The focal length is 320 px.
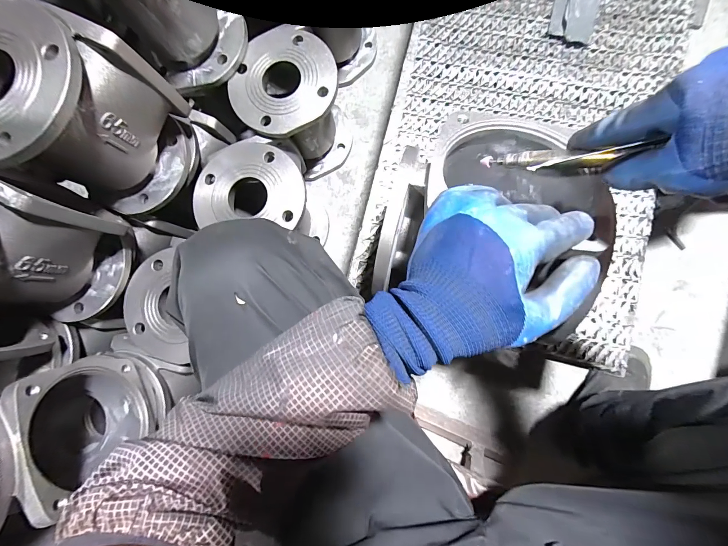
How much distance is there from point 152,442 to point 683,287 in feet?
2.83

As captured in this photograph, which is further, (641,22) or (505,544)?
(641,22)

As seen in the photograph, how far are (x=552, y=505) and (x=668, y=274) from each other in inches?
22.47

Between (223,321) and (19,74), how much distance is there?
348 mm

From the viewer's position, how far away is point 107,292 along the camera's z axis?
49.1cm

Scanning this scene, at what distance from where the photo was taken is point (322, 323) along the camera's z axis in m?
0.21

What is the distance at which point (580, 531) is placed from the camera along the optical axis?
0.933ft

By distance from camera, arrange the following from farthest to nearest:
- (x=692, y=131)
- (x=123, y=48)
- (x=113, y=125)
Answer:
(x=113, y=125)
(x=123, y=48)
(x=692, y=131)

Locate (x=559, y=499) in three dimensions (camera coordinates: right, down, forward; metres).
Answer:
(0.186, 0.216, 0.306)

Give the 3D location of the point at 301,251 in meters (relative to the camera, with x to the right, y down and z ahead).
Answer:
(-0.056, -0.019, 0.288)

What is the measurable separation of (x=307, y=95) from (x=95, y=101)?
27.3 cm

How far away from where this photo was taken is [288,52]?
0.51 m

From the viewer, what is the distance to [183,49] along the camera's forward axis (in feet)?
1.54

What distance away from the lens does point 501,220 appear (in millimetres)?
202

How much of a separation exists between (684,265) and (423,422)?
59.0 centimetres

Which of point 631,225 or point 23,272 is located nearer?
point 23,272

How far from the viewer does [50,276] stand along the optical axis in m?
0.41

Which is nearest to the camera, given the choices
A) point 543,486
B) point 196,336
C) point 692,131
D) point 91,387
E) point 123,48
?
point 692,131

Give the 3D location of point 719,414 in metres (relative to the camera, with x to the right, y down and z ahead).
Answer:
(0.335, 0.133, 0.302)

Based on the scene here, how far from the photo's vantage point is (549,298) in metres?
0.20

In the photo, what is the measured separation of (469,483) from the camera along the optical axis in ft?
1.31

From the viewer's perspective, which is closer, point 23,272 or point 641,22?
point 23,272

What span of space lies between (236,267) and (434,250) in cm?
15.0
